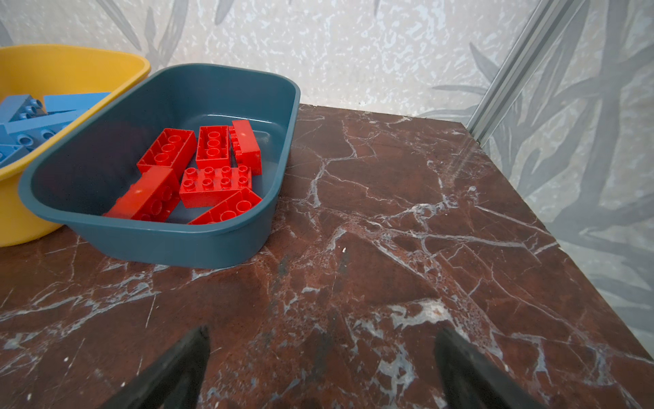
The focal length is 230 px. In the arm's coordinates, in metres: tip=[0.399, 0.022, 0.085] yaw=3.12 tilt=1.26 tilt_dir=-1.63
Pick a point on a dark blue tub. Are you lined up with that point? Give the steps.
Dark blue tub: at (73, 182)
Spot straight below the gripper: (303, 381)
Error right in the picture ≈ -0.178 m
Error up in the picture ≈ 0.104 m
Picture right, in the arm's axes = (cos(yaw), sin(yaw)) = (cos(3.12), sin(3.12)) = (-1.000, 0.022)
Picture up, in the arm's axes = (-sin(yaw), cos(yaw)) = (-0.022, -1.000)
Move = error right × picture right + error up × picture up = -0.178 × (-1.000, 0.022) + 0.104 × (-0.022, -1.000) = (0.176, -0.108) m
New position = tip + move = (0.399, 0.022) + (0.176, -0.108) = (0.575, -0.086) m
Length of the move = √(0.176² + (-0.108)²) = 0.206 m
Lined up (within 0.02 m)? 0.206 ≥ 0.02, so no
